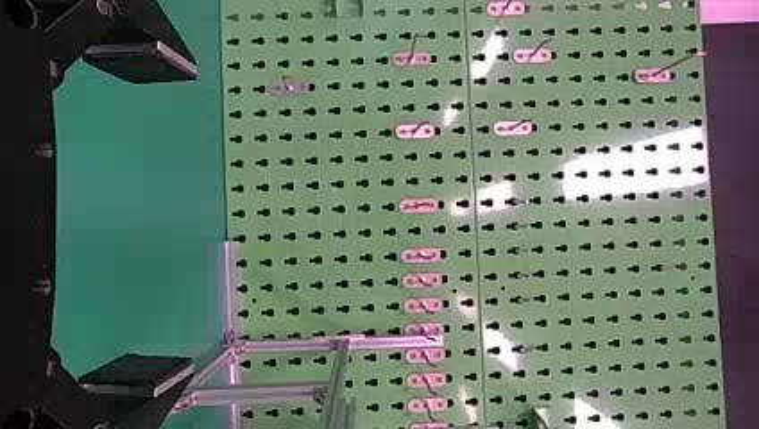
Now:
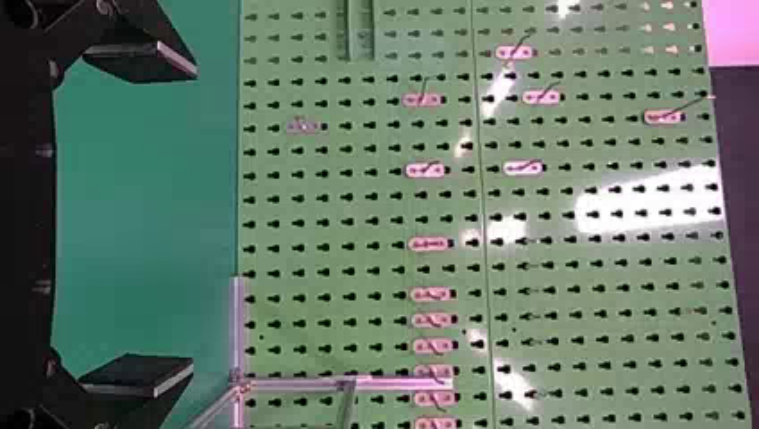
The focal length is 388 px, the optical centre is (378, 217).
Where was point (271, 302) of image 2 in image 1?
[263, 266]
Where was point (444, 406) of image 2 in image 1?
[435, 362]
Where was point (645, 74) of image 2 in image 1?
[637, 31]
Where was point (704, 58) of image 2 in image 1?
[697, 14]
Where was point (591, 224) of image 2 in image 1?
[579, 184]
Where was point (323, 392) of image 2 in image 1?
[316, 352]
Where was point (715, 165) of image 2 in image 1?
[701, 124]
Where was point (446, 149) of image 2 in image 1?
[436, 109]
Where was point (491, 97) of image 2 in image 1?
[482, 55]
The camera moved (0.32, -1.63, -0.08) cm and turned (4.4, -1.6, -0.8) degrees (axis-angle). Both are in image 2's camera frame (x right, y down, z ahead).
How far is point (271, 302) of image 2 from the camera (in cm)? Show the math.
Match in image 1: (263, 266)
Lens distortion: small
Corrected for the turn = (263, 266) rotated by (-4.4, 1.6, 0.8) degrees = (272, 295)
Disparity in y = 295 − 302 = -7 px, too small to triangulate
Depth ≈ 76.4 cm
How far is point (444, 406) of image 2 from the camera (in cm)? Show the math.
Match in image 1: (435, 362)
Lens distortion: small
Corrected for the turn = (435, 362) rotated by (-4.4, 1.6, 0.8) degrees = (446, 399)
Disparity in y = 399 − 406 = -7 px, too small to triangulate
Depth ≈ 74.4 cm
